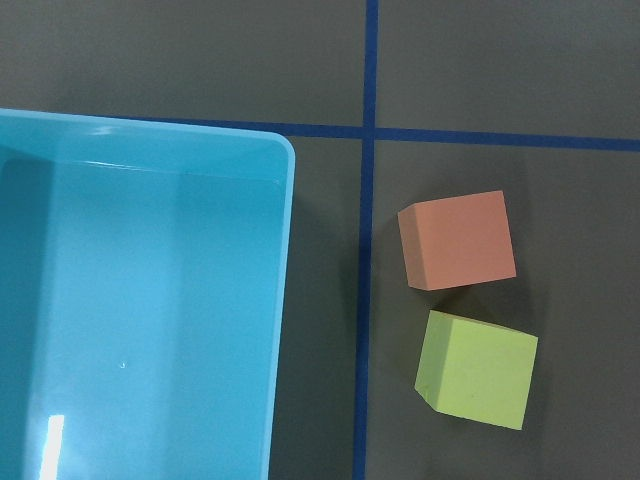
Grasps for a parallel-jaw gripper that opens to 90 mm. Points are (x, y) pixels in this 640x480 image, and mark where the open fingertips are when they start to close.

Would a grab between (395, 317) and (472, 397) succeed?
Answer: No

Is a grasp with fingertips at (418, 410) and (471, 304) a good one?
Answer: Yes

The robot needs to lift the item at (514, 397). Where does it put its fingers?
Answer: [[412, 381], [520, 329]]

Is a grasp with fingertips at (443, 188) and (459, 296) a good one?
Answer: Yes

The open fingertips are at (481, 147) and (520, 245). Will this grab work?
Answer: No

